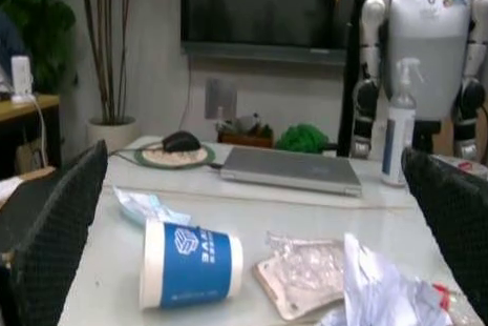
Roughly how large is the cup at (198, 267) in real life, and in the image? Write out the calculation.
True size ≈ 12.1 cm
Endpoints: (141, 263), (242, 271)
Size in pixels = √((242 - 141)² + (271 - 263)²) = 101 px
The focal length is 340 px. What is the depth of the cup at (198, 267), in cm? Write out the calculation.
Depth = focal length × true size / size in pixels = 340 × 12.1 / 101 = 40.7 cm
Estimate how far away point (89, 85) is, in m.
2.92
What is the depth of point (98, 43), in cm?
250.6
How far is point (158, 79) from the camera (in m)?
2.77
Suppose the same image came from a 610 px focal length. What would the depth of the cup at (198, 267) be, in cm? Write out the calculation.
Depth = focal length × true size / size in pixels = 610 × 12.1 / 101 = 73.1 cm
